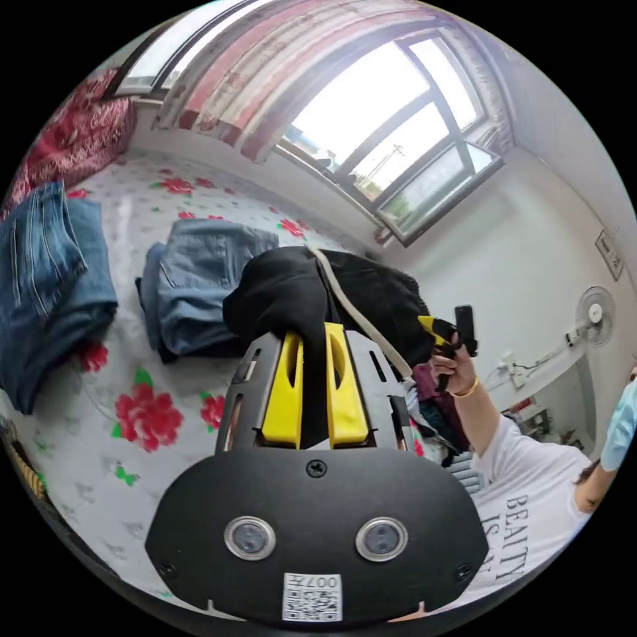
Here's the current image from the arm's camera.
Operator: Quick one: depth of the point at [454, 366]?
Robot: around 28.1 cm
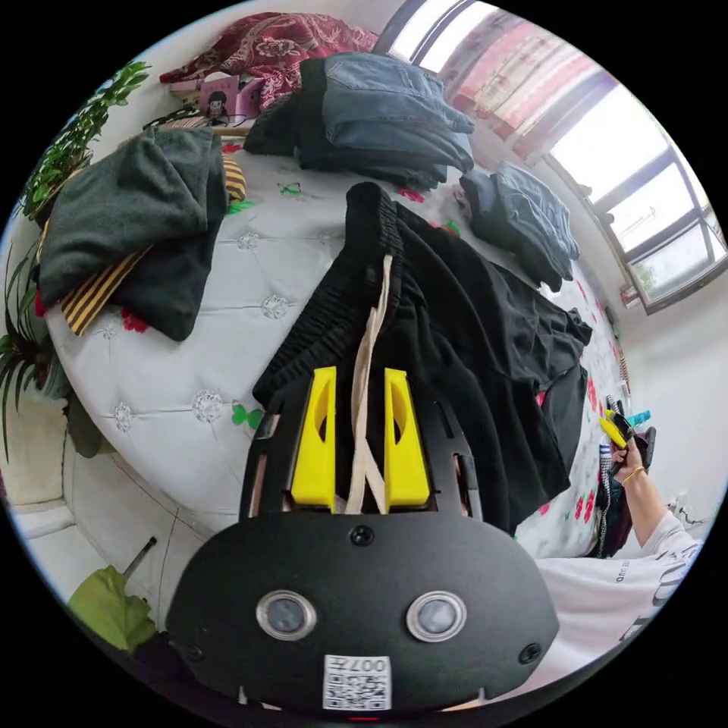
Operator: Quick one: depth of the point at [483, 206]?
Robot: around 35.4 cm
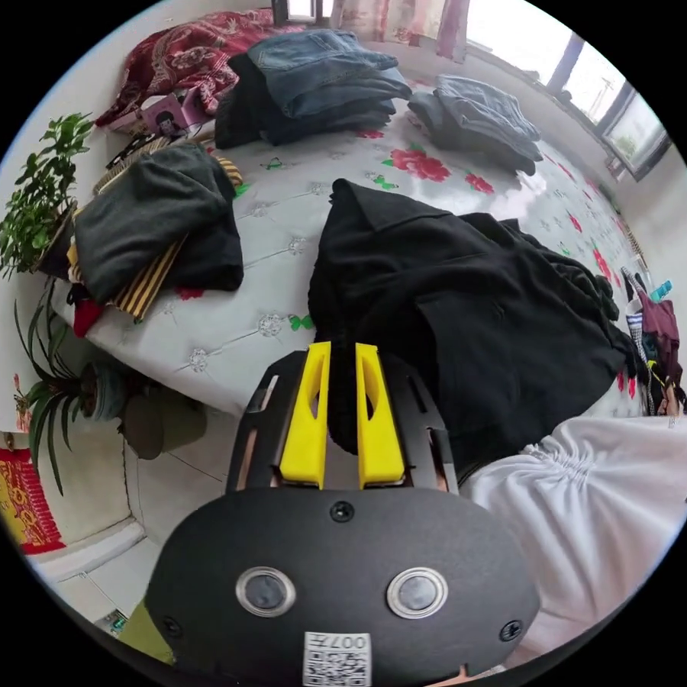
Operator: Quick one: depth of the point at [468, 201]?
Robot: around 34.4 cm
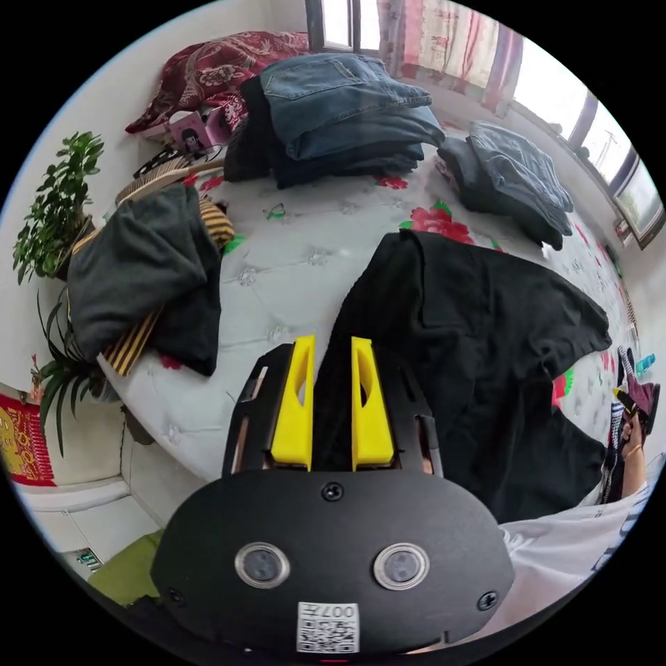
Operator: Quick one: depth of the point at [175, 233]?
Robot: around 19.2 cm
